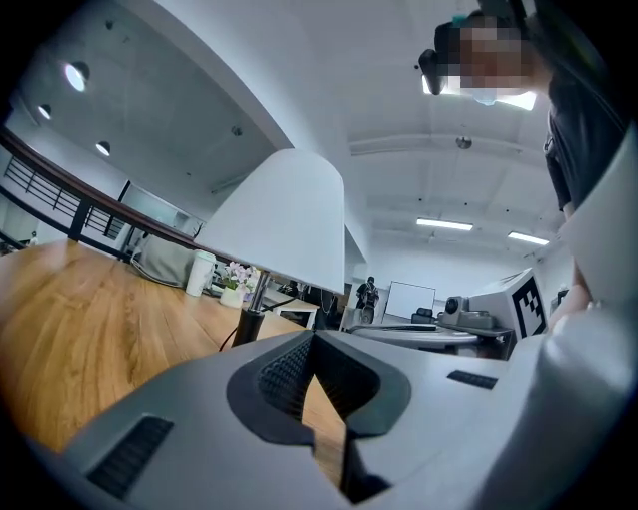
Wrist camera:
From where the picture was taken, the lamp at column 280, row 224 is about 0.12 metres away.
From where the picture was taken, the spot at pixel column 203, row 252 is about 0.53 metres away.
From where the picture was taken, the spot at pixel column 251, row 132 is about 1.81 metres away.
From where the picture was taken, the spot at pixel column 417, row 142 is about 1.72 metres away.
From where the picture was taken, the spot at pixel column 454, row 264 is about 3.56 metres away.
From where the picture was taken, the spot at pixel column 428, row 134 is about 1.53 metres away.
